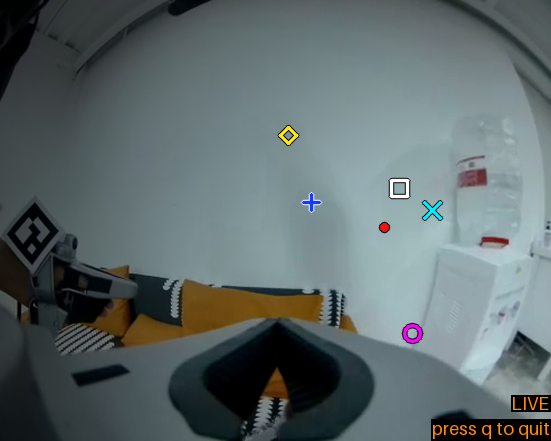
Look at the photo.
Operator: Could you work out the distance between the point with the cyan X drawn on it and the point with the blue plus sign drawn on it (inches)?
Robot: 20.8
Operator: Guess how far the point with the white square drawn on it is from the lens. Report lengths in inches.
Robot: 22.9
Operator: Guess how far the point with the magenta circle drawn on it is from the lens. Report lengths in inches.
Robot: 22.9
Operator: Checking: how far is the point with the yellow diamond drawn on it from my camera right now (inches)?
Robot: 25.2
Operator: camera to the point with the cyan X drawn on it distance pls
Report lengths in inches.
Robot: 21.9
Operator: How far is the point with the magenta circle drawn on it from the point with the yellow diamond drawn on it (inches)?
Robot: 42.5
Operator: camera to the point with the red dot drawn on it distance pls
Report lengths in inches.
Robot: 23.6
